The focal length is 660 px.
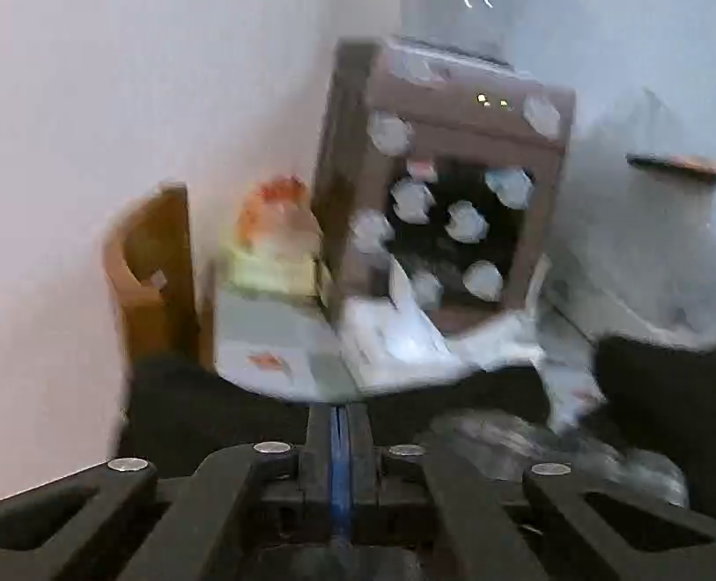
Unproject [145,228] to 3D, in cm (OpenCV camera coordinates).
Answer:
(-23.7, -6.8, 70.7)

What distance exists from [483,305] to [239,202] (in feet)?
1.216

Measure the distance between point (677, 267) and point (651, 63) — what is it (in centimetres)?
46.0

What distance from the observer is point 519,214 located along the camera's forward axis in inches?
31.92

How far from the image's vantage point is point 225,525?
7.9cm

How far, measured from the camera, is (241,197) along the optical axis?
930 mm

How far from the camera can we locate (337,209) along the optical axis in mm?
810

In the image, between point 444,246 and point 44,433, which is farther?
point 44,433

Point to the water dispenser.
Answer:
(434, 184)

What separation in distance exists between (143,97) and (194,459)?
0.675 metres

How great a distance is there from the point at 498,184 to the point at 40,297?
68.0 centimetres

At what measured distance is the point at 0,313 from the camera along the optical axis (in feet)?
3.001

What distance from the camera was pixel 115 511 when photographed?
0.081 meters

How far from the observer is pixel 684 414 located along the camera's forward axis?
45.2 centimetres

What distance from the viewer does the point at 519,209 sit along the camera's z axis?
0.808 metres

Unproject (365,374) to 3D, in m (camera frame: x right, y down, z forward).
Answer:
(0.007, 0.082, 0.636)

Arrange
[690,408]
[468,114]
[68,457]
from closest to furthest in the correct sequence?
1. [690,408]
2. [468,114]
3. [68,457]
